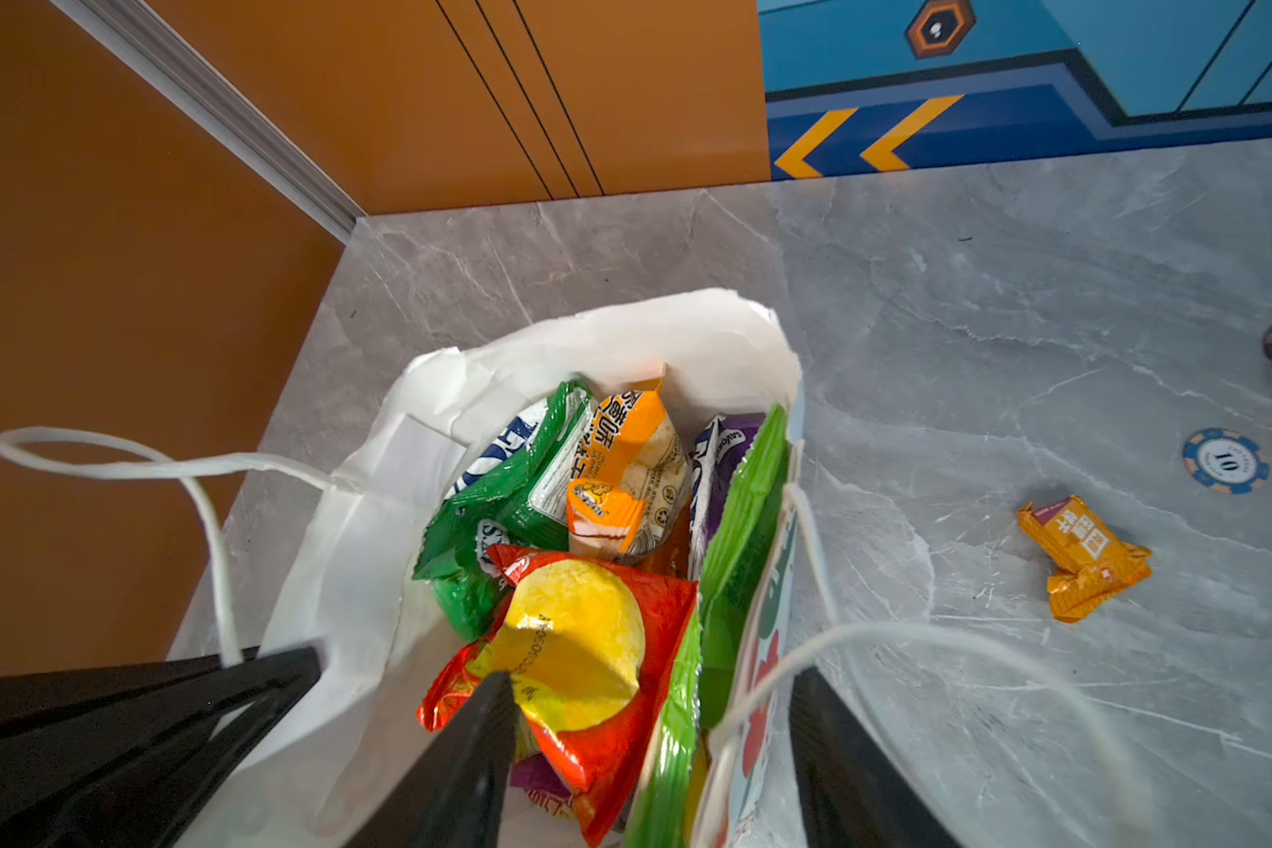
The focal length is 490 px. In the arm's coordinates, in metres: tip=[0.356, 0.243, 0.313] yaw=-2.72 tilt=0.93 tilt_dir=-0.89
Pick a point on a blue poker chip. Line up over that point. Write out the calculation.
Blue poker chip: pixel (1225, 462)
Going straight down, the gripper lands at: (719, 674)
Error right in the image ≈ 0.298 m
Error up in the image ≈ 0.109 m
Image right, in the arm's axes = (cos(yaw), sin(yaw)) = (cos(-2.72), sin(-2.72)) = (-0.912, -0.409)
Image up, in the arm's axes = (-sin(yaw), cos(yaw)) = (0.409, -0.912)
Move = error right · image right + error up · image up = 0.298 · (-0.912, -0.409) + 0.109 · (0.409, -0.912) = (-0.227, -0.221) m
Target = tip + move = (0.356, 0.243) + (-0.227, -0.221) = (0.129, 0.022) m
Length of the move = √((-0.227)² + (-0.221)²) = 0.317 m
Lined up to begin with (within 0.02 m)? 0.317 ≥ 0.02, so no
